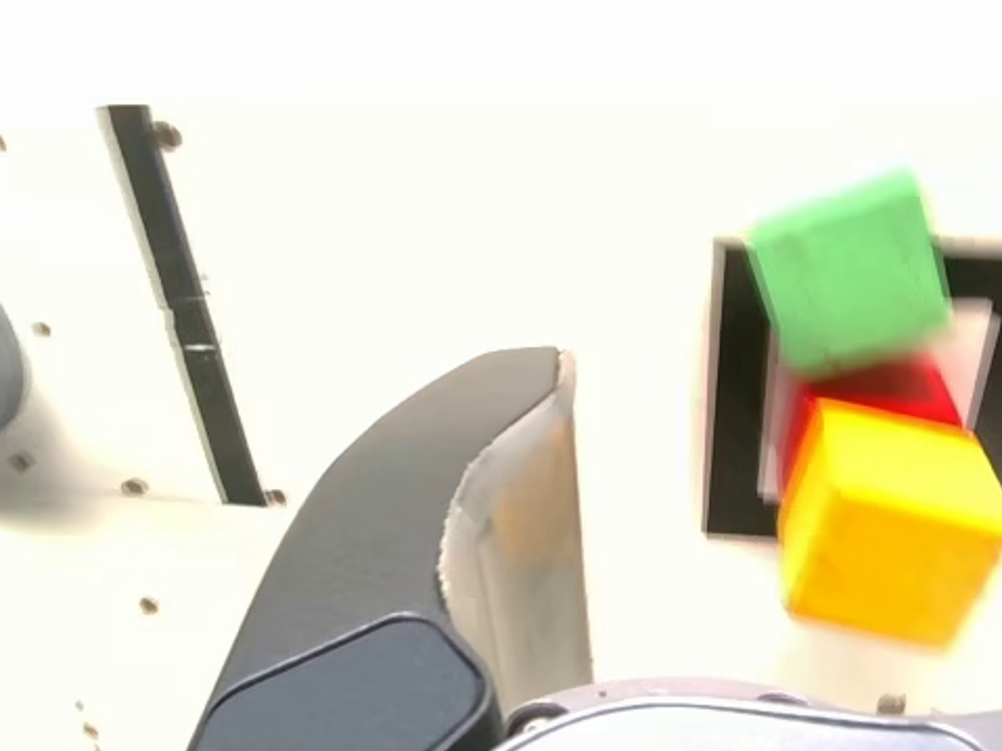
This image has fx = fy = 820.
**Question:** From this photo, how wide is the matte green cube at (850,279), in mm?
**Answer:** roughly 41 mm

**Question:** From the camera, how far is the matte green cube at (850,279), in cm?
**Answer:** Around 19.9 cm.

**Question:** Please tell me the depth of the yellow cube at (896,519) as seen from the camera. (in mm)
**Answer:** Around 181 mm.

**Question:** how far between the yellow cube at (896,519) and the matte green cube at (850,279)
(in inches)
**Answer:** approx 2.4 in

